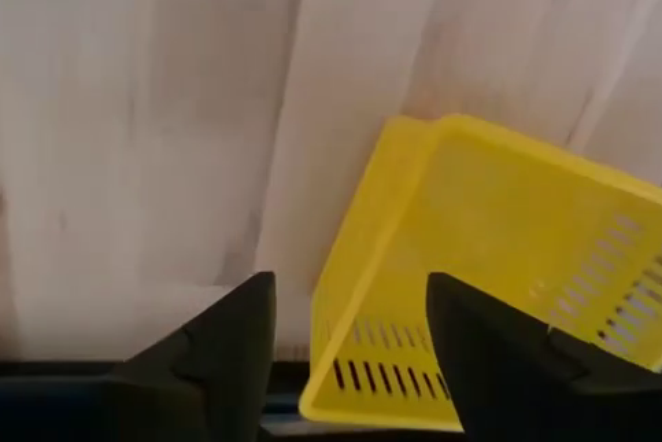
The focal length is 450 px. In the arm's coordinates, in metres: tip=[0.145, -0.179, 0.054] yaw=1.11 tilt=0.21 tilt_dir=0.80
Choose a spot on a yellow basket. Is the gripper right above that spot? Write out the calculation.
Yellow basket: pixel (613, 257)
Where the gripper would land: (303, 195)
Offset right in the picture ≈ 0.131 m
Offset up in the picture ≈ -0.031 m
Picture right, in the arm's axes = (cos(yaw), sin(yaw)) = (cos(1.11), sin(1.11)) = (0.445, 0.896)
Picture up, in the arm's axes = (-sin(yaw), cos(yaw)) = (-0.896, 0.445)
Move = offset right × picture right + offset up × picture up = 0.131 × (0.445, 0.896) + (-0.031) × (-0.896, 0.445) = (0.086, 0.104) m
New position = tip + move = (0.145, -0.179) + (0.086, 0.104) = (0.231, -0.075) m
Distance to move = √(0.086² + 0.104²) = 0.135 m
Lined up (within 0.02 m)? 0.135 ≥ 0.02, so no
